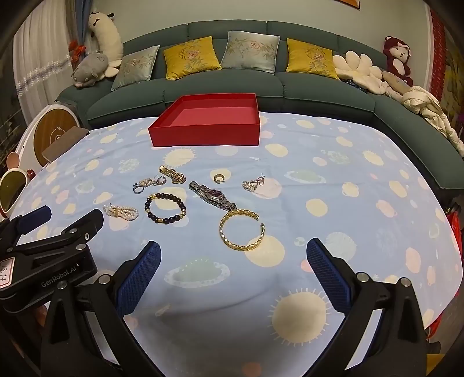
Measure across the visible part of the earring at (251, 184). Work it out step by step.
True span ≈ 3.7 cm
Edge pixels: (243, 188), (264, 180)
Span in the image = √((264 − 243)² + (188 − 180)²) = 22 px
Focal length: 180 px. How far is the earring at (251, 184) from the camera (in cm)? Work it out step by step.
Distance = focal length × true span ÷ span in the image = 180 × 3.7 ÷ 22 = 30.3 cm
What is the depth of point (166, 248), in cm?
20.5
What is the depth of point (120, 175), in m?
0.313
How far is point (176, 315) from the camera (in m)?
0.146
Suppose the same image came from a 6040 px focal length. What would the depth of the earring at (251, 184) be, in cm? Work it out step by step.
Distance = focal length × true span ÷ span in the image = 6040 × 3.7 ÷ 22 = 1015.8 cm
